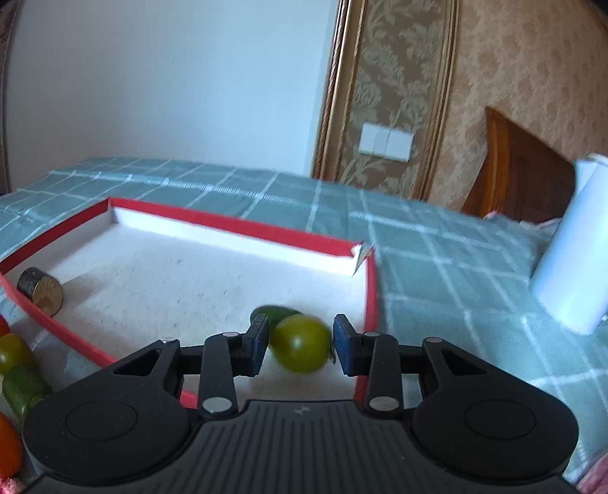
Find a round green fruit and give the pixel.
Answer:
(301, 344)

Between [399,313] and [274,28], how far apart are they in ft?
2.813

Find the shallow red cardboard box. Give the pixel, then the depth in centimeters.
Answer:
[236, 224], 28.7 centimeters

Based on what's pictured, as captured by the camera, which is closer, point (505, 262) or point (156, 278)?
point (156, 278)

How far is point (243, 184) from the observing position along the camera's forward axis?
1.655 ft

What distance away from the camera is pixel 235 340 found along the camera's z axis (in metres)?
0.094

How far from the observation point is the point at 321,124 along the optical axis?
0.742 meters

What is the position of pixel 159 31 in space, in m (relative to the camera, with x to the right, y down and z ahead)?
(-0.439, -0.687, 0.594)

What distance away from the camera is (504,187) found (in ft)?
2.780

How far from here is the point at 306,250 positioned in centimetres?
28.3

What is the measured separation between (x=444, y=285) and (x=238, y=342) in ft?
0.922

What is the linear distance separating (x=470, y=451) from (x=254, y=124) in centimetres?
90.0

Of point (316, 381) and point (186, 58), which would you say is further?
point (186, 58)

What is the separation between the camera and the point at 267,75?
2.403ft

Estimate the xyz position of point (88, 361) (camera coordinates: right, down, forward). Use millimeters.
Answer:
(-144, 73, 142)

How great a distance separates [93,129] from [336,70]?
0.810 metres

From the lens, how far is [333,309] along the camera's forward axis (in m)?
0.237

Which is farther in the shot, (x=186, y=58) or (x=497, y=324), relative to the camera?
(x=186, y=58)

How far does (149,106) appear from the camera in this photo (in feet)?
2.354
